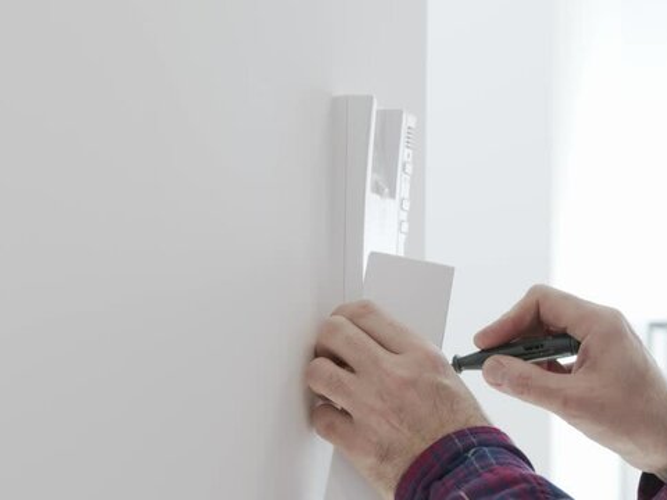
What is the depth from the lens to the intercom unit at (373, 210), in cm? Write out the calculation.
Opposite edges: (350, 95), (358, 297)
Actual span parallel to the image plane: about 13.7 cm
Span in pixels = sqrt((358 - 350)^2 + (297 - 95)^2) = 202 px
Focal length: about 1180 px
Depth = focal length * actual span / span in pixels = 1180 * 13.7 / 202 = 80.0 cm
